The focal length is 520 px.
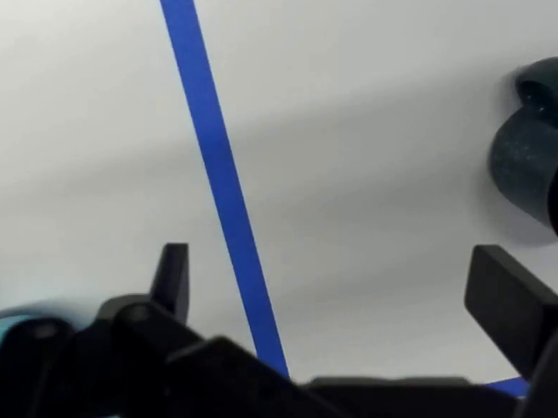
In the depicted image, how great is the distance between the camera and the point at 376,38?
1.266 feet

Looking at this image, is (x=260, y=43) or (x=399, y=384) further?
(x=260, y=43)

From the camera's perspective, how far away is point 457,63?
1.312 ft

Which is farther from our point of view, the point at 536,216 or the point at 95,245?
the point at 95,245

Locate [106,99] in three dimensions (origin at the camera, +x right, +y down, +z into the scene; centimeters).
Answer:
(-12.9, -8.2, 37.9)

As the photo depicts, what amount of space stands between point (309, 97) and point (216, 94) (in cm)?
7.1

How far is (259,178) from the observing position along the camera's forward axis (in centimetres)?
41.5

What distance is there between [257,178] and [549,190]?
20.1cm

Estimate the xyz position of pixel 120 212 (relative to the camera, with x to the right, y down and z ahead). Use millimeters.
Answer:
(-129, 3, 413)

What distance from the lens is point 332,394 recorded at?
0.311 feet

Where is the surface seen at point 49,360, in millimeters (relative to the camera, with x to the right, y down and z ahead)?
(-43, 29, 95)

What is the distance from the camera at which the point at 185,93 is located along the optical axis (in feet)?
1.261

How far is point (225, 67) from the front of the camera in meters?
0.381

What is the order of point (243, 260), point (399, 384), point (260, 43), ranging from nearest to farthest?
point (399, 384) → point (260, 43) → point (243, 260)

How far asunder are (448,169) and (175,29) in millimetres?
238

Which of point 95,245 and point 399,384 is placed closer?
point 399,384

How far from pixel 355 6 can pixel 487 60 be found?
0.355 ft

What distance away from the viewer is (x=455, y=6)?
0.384 metres

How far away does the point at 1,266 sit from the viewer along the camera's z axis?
0.420m

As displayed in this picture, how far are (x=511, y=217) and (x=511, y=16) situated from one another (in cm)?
15.9

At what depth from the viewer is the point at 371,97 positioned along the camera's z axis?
0.402 m

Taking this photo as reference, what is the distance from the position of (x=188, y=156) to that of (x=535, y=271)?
312 millimetres

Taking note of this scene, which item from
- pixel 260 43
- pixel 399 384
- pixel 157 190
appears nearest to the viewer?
pixel 399 384
